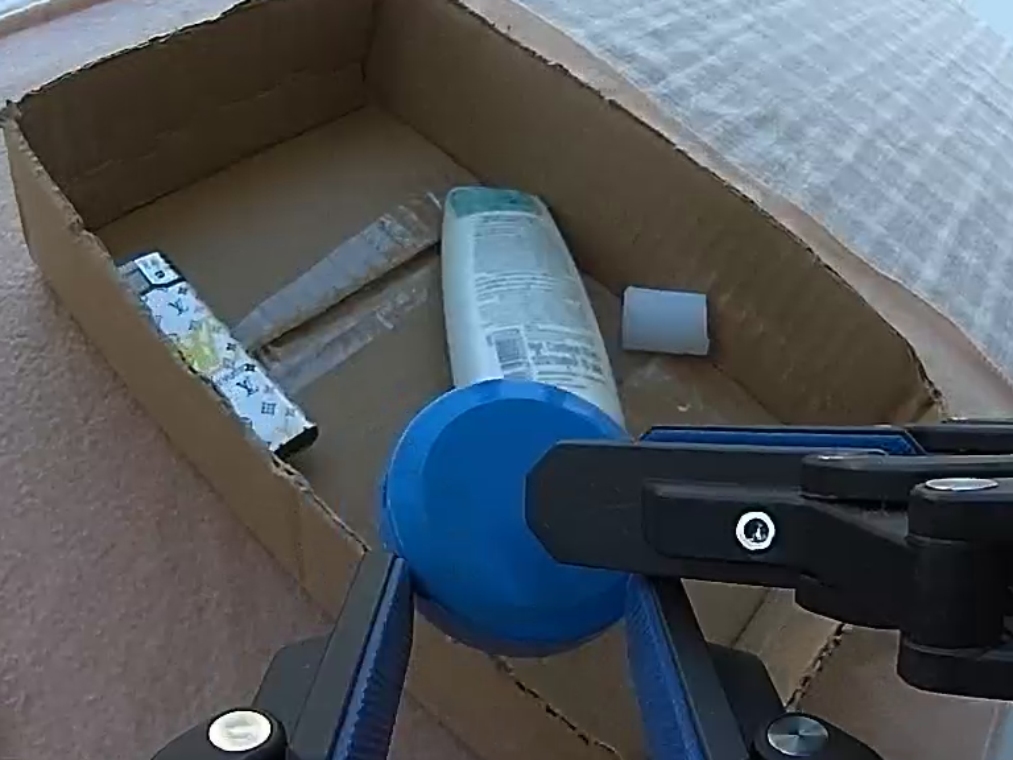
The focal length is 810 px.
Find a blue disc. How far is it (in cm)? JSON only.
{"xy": [466, 454], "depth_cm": 12.9}
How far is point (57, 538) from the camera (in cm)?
19.1
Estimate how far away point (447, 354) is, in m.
0.26
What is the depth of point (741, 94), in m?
0.45
